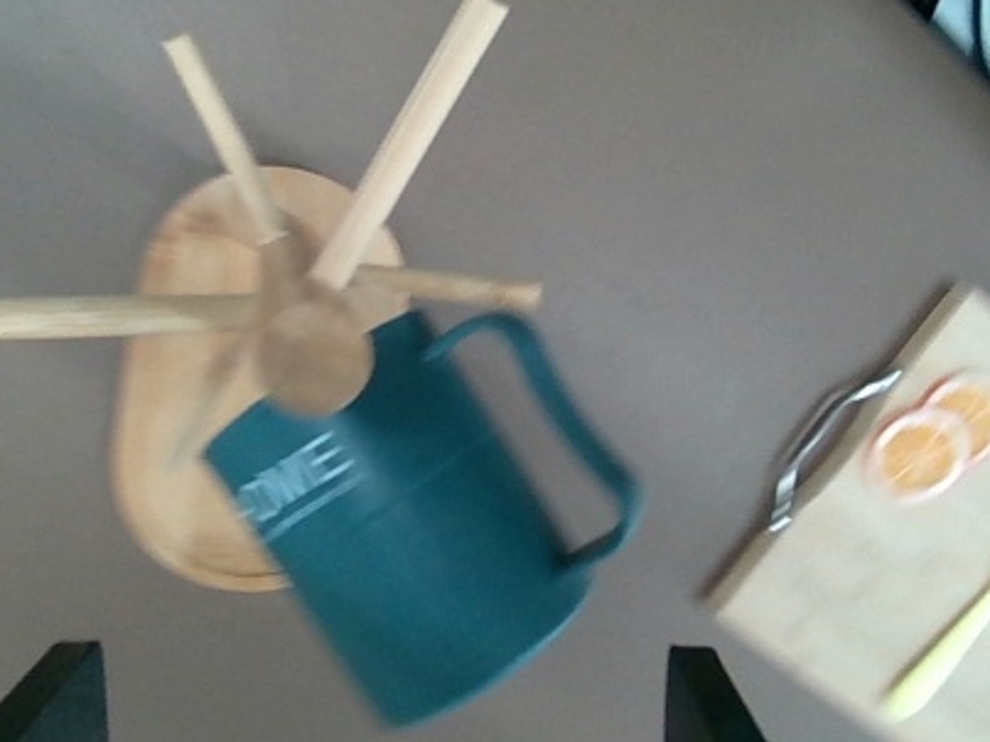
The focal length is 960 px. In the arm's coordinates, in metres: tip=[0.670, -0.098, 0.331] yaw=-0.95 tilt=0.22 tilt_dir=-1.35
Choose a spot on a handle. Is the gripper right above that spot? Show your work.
Handle: pixel (517, 332)
Spot straight below the gripper: (337, 524)
Offset right in the picture ≈ 0.055 m
Offset up in the picture ≈ 0.046 m
Picture right, in the arm's axes = (cos(yaw), sin(yaw)) = (cos(-0.95), sin(-0.95)) = (0.582, -0.813)
Picture up, in the arm's axes = (-sin(yaw), cos(yaw)) = (0.813, 0.582)
Move = offset right × picture right + offset up × picture up = 0.055 × (0.582, -0.813) + 0.046 × (0.813, 0.582) = (0.069, -0.018) m
Target = tip + move = (0.670, -0.098) + (0.069, -0.018) = (0.739, -0.116) m
Distance to move = √(0.069² + (-0.018)²) = 0.071 m
Lined up (within 0.02 m)? 0.071 ≥ 0.02, so no
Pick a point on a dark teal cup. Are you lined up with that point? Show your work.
Dark teal cup: pixel (406, 527)
Spot straight below the gripper: (337, 524)
Offset right in the picture ≈ 0.017 m
Offset up in the picture ≈ 0.000 m
Picture right, in the arm's axes = (cos(yaw), sin(yaw)) = (cos(-0.95), sin(-0.95)) = (0.582, -0.813)
Picture up, in the arm's axes = (-sin(yaw), cos(yaw)) = (0.813, 0.582)
Move = offset right × picture right + offset up × picture up = 0.017 × (0.582, -0.813) + 0.000 × (0.813, 0.582) = (0.010, -0.014) m
Target = tip + move = (0.670, -0.098) + (0.010, -0.014) = (0.680, -0.112) m
Distance to move = √(0.010² + (-0.014)²) = 0.017 m
Lined up (within 0.02 m)? 0.017 < 0.02, so yes
